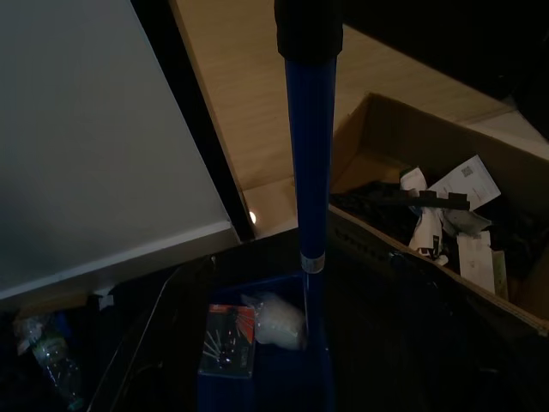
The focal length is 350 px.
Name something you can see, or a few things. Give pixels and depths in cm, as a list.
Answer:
- white crumpled wad (280, 323): 59.3 cm
- small packet (227, 339): 61.6 cm

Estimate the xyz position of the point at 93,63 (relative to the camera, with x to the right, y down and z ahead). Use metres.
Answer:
(-0.189, -0.147, 0.364)

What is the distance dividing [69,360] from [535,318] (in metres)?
0.738

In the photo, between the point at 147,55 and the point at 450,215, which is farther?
the point at 450,215

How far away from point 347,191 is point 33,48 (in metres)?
0.584

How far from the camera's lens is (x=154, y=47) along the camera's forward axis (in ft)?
1.188

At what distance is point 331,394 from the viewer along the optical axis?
0.509m

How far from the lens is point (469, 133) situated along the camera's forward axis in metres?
0.623

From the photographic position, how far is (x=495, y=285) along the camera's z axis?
587 millimetres

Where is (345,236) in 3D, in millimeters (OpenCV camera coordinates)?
(131, 60, 644)

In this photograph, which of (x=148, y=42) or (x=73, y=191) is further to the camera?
(x=73, y=191)

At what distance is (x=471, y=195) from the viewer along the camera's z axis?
64.6 cm

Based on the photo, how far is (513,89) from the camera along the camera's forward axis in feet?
2.727

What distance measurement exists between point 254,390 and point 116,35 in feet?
1.823

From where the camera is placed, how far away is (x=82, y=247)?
2.021 ft

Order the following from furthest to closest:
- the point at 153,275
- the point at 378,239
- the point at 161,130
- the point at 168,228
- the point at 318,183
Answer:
1. the point at 153,275
2. the point at 168,228
3. the point at 378,239
4. the point at 161,130
5. the point at 318,183

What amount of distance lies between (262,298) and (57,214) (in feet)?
1.162

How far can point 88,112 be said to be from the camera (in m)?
0.408
